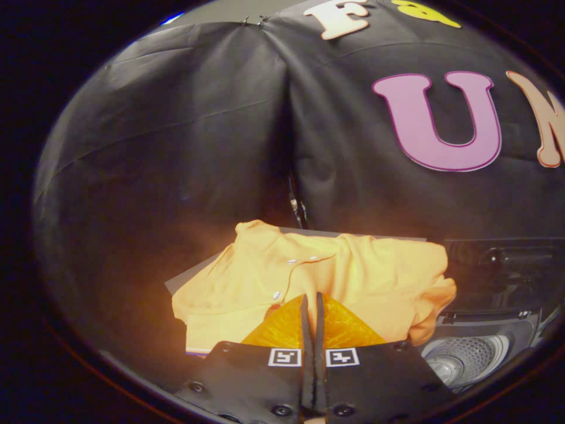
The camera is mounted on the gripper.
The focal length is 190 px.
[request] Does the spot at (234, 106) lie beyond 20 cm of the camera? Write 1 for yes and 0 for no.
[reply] 1
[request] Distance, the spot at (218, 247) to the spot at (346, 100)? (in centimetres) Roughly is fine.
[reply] Estimated: 53 cm.
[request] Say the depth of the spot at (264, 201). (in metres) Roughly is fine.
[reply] I'd say 0.50 m.
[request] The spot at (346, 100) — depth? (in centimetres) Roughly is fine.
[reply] Roughly 40 cm from the viewpoint.
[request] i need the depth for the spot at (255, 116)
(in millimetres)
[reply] Somewhere near 420 mm.
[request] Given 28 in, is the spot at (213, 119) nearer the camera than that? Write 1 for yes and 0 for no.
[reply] 1
